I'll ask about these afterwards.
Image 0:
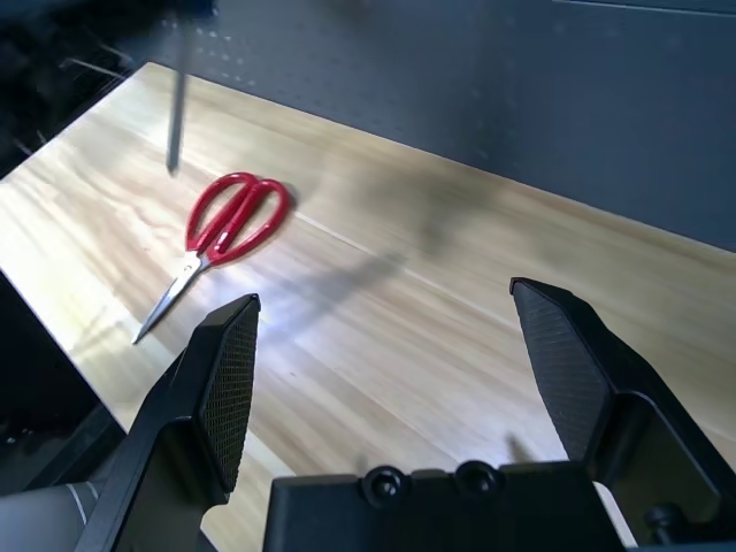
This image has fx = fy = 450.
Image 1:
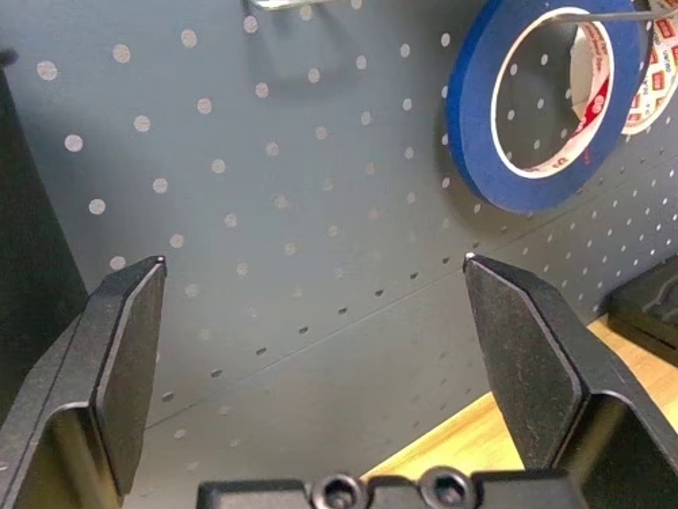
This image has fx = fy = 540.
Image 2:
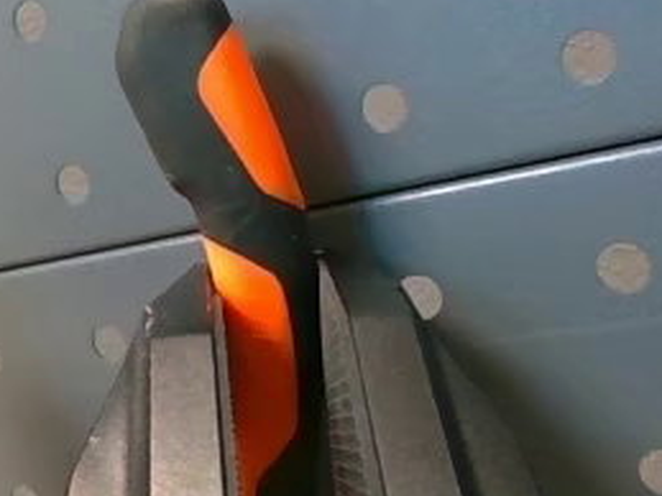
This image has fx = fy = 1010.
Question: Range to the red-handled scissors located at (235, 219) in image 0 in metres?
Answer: 0.382 m

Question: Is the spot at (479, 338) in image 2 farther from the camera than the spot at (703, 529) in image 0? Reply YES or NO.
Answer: YES

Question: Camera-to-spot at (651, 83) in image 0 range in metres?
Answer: 0.235 m

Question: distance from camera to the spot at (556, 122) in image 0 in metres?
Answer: 0.290 m

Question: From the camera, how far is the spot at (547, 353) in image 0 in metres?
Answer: 0.107 m

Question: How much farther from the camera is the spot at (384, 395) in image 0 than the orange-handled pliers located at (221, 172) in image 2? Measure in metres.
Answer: 0.164 m

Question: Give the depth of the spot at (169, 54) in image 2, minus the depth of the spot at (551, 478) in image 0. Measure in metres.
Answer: 0.042 m

